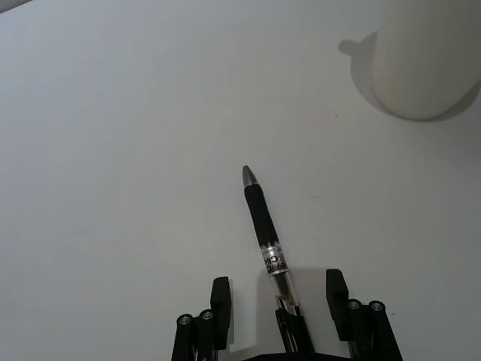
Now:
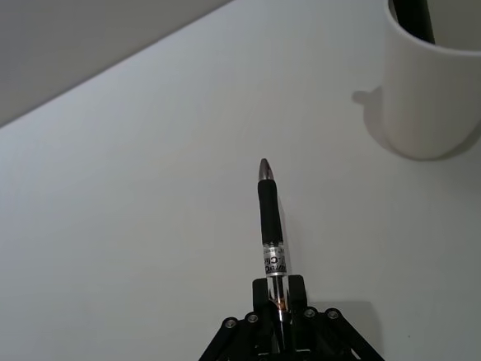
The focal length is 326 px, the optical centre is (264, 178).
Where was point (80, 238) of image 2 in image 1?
[37, 211]
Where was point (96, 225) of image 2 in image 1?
[57, 197]
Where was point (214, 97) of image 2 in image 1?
[196, 64]
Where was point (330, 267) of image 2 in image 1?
[315, 250]
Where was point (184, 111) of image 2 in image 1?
[162, 77]
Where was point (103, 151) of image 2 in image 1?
[67, 115]
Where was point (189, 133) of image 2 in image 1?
[167, 101]
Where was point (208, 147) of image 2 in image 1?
[187, 117]
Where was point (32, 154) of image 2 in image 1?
out of view
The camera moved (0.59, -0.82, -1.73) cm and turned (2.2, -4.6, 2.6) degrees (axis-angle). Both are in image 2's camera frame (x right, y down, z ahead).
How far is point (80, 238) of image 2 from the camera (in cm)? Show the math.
Match in image 1: (37, 211)
Lens distortion: small
Without the rotation = (37, 211) rotated by (-2.2, 4.6, -2.6) degrees = (75, 231)
Parallax in y = 231 - 238 = -7 px, too small to triangulate
Depth by eye ~ 23.2 cm
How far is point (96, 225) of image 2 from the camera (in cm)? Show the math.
Match in image 1: (57, 197)
Lens distortion: small
Without the rotation = (57, 197) rotated by (-2.2, 4.6, -2.6) degrees = (93, 217)
Parallax in y = 217 - 225 = -8 px, too small to triangulate
Depth by eye ~ 23.6 cm
